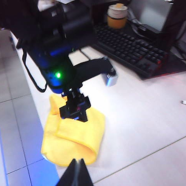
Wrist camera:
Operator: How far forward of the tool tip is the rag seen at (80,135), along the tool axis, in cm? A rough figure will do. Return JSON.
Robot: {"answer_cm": 25}
